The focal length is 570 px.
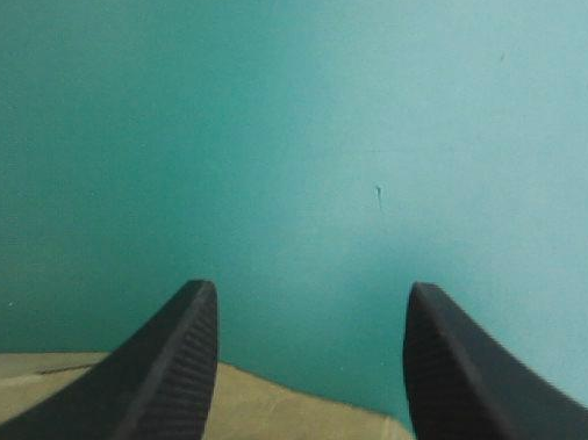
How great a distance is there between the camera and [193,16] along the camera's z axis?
0.298m

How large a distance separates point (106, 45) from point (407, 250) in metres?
0.193

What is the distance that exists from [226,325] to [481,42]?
0.608ft

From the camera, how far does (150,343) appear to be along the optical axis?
94mm

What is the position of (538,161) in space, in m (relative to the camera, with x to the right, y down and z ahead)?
(0.112, -0.027, 0.262)

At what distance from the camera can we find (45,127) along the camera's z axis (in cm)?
31.4

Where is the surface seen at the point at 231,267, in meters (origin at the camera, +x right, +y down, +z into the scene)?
(-0.031, 0.024, 0.291)

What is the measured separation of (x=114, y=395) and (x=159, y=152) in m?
0.233

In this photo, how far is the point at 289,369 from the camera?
283 mm

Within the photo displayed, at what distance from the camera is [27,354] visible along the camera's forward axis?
0.309 metres

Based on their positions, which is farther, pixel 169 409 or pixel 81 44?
pixel 81 44

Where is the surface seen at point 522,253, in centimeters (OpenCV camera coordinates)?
(10.4, 1.5, 26.2)

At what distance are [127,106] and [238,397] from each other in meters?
0.160

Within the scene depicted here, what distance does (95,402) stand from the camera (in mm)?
78

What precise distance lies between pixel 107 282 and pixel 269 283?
0.281 ft

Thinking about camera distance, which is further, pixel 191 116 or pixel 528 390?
pixel 191 116

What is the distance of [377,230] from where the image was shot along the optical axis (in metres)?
0.276

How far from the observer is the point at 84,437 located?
69mm

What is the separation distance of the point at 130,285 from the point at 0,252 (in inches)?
3.02

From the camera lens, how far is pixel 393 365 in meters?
0.273
